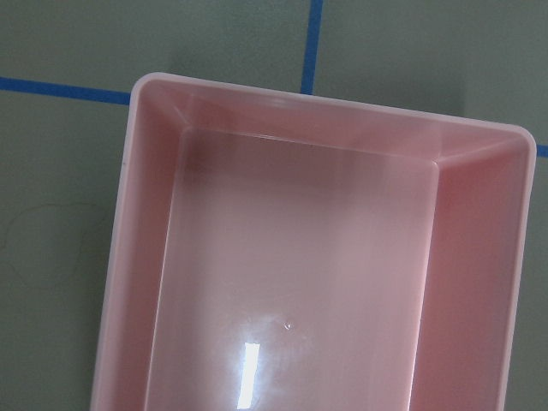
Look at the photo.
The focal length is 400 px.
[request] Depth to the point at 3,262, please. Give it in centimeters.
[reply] 32.1
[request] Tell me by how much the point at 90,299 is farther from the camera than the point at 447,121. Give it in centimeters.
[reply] 8.6
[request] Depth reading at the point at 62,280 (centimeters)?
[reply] 32.4
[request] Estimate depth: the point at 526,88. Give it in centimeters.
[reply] 34.6
